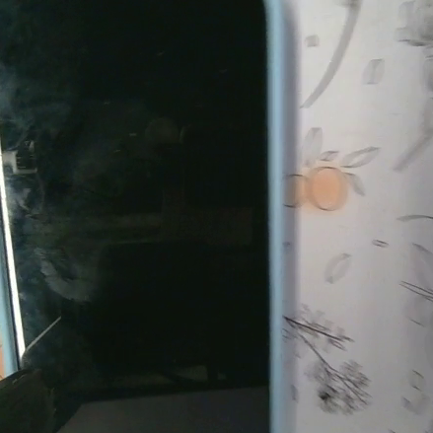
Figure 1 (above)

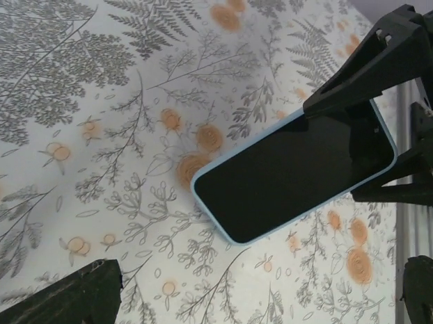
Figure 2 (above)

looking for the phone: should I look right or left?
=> right
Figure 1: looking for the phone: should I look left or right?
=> left
